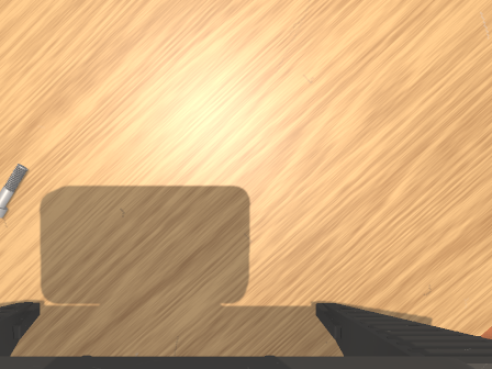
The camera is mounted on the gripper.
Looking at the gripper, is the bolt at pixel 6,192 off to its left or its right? left
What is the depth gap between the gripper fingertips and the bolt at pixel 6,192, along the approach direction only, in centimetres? 0.5
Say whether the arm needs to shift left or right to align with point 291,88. right
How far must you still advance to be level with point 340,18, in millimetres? 11
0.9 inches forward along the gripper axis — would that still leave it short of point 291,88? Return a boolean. false
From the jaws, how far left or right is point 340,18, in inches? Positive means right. 2.2
